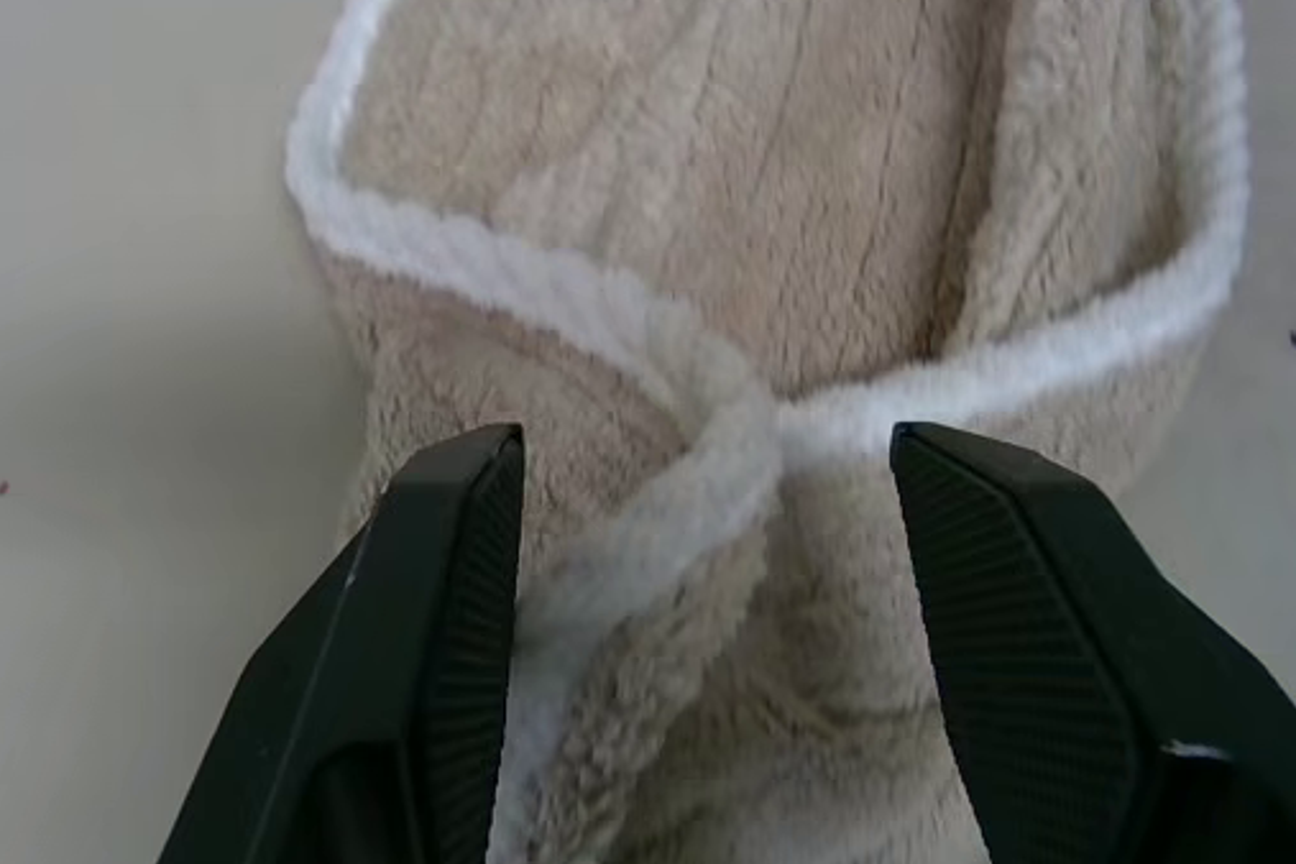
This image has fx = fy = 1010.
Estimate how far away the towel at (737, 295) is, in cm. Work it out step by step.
True size ≈ 14.4 cm
Edge pixels: (298, 119), (1142, 459)
Apparent size = sqrt((1142 - 298)^2 + (459 - 119)^2) = 910 px
Depth = focal length * true size / apparent size = 1010 * 14.4 / 910 = 16.0 cm
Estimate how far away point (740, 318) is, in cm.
14.0
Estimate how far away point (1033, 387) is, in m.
0.125
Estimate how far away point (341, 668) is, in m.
0.064
